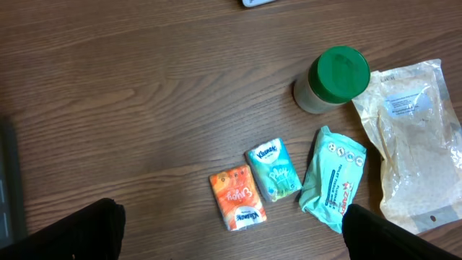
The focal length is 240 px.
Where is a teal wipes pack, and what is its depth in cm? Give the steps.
Position in the image: (334, 173)
Edge pixels: (318, 219), (346, 137)
Size in pixels = √((346 − 318)² + (219 − 137)²) = 87 px
Real size ≈ 12.0 cm
Depth = focal length × real size / size in pixels = 240 × 12.0 / 87 = 33.1 cm
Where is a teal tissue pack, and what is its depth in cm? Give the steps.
Position in the image: (268, 158)
Edge pixels: (262, 144), (284, 196)
Size in pixels = √((284 − 262)² + (196 − 144)²) = 56 px
Real size ≈ 7.3 cm
Depth = focal length × real size / size in pixels = 240 × 7.3 / 56 = 31.3 cm
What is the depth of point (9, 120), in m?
0.308
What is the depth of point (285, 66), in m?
0.358
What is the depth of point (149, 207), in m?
0.309
